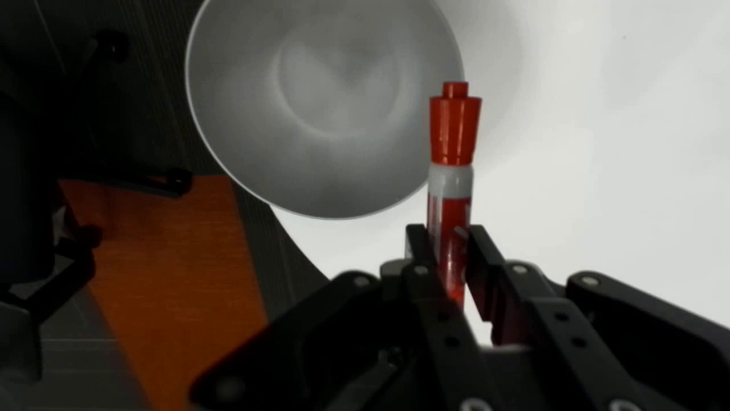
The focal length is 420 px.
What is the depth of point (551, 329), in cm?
9.3
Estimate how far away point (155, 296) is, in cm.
145.8
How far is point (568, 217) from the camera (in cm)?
37.1
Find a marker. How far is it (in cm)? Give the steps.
Position in the image: (454, 107)
Endpoints: (428, 191), (471, 195)
Size in the image = √((471 − 428)² + (195 − 191)²) = 43 px
True size ≈ 1.6 cm
Distance = focal length × true size ÷ size in the image = 420 × 1.6 ÷ 43 = 15.6 cm
